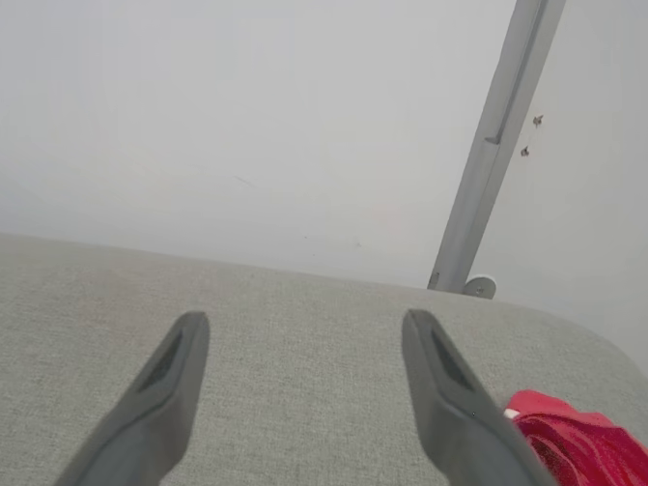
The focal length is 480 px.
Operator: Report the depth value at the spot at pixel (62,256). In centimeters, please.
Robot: 40.8
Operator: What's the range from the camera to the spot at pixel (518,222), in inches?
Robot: 25.5
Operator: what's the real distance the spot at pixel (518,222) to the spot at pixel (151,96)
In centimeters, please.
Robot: 49.0
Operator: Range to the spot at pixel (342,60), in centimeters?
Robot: 52.5
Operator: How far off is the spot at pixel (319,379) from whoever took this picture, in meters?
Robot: 0.322
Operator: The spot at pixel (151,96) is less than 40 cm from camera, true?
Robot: No
